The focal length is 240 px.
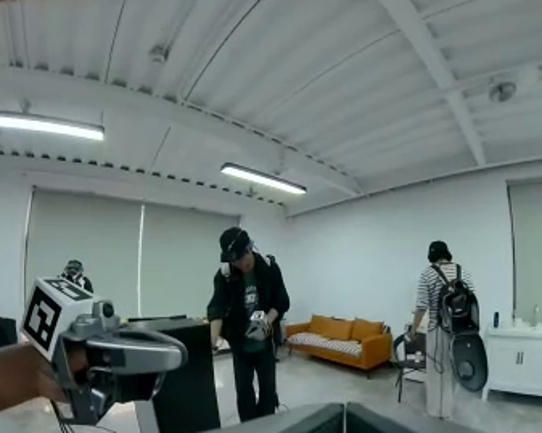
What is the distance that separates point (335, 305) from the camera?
12.036 ft

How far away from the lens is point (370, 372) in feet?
8.20

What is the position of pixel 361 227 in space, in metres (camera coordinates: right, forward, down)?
(1.363, 3.609, 0.134)

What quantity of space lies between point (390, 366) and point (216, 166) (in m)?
3.68

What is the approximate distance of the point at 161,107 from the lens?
2.20 metres

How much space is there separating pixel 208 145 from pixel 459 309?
9.981 feet

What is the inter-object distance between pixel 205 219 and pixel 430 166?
361.4 cm

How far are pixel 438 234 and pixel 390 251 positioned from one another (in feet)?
2.40

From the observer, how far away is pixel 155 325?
1.08 metres

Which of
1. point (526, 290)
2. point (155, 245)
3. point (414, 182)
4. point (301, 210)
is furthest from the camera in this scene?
point (301, 210)

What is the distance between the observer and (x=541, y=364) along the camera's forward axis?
0.98 m

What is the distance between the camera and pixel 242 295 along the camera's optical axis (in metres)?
1.55

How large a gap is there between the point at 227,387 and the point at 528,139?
4.40m

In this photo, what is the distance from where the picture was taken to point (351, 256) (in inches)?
142.59

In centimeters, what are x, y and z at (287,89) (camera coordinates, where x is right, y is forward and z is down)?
(9.1, 203.9, -104.8)

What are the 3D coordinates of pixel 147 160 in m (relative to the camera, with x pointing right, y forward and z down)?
(-1.650, 3.380, -0.788)

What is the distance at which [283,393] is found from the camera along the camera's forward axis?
2210 millimetres

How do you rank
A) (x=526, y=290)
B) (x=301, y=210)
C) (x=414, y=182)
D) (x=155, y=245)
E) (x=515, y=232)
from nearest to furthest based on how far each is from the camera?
(x=526, y=290) < (x=515, y=232) < (x=414, y=182) < (x=155, y=245) < (x=301, y=210)

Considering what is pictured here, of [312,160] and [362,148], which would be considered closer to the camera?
[362,148]

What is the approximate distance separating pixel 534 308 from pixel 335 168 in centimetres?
294.9

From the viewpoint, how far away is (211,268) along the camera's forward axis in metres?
4.30

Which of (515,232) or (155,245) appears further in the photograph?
(155,245)

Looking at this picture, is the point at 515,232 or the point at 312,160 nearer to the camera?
the point at 515,232
